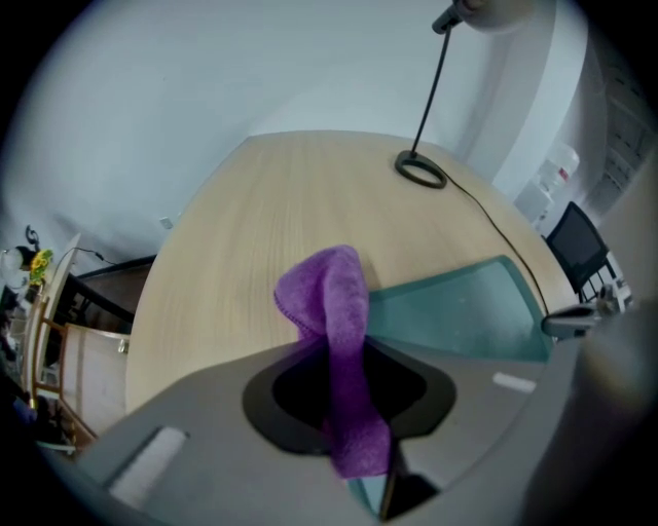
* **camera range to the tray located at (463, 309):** 0.142 metres.
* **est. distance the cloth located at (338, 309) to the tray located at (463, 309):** 0.151 metres.
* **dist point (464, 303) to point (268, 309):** 0.215 metres.
